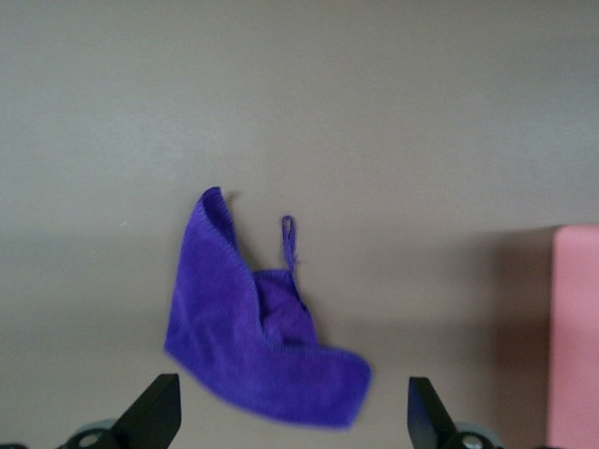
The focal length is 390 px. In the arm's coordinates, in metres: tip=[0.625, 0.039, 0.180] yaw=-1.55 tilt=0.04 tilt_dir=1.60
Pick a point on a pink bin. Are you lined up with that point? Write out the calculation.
Pink bin: at (596, 321)
Spot straight below the gripper: (318, 286)
Gap right in the picture ≈ 0.199 m
Gap up in the picture ≈ -0.009 m
Picture right, in the arm's axes = (cos(yaw), sin(yaw)) = (cos(-1.55), sin(-1.55)) = (0.021, -1.000)
Picture up, in the arm's axes = (-sin(yaw), cos(yaw)) = (1.000, 0.021)
Move = gap right × picture right + gap up × picture up = 0.199 × (0.021, -1.000) + (-0.009) × (1.000, 0.021) = (-0.005, -0.199) m
Goal = tip + move = (0.625, 0.039) + (-0.005, -0.199) = (0.620, -0.160) m
Length of the move = √((-0.005)² + (-0.199)²) = 0.199 m
Lined up (within 0.02 m)? 0.199 ≥ 0.02, so no
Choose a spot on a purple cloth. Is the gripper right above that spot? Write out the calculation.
Purple cloth: at (242, 333)
Spot straight below the gripper: (318, 286)
Gap right in the picture ≈ -0.063 m
Gap up in the picture ≈ -0.034 m
Picture right, in the arm's axes = (cos(yaw), sin(yaw)) = (cos(-1.55), sin(-1.55)) = (0.021, -1.000)
Picture up, in the arm's axes = (-sin(yaw), cos(yaw)) = (1.000, 0.021)
Move = gap right × picture right + gap up × picture up = -0.063 × (0.021, -1.000) + (-0.034) × (1.000, 0.021) = (-0.035, 0.062) m
Goal = tip + move = (0.625, 0.039) + (-0.035, 0.062) = (0.590, 0.101) m
Length of the move = √((-0.035)² + 0.062²) = 0.071 m
Lined up (within 0.02 m)? 0.071 ≥ 0.02, so no
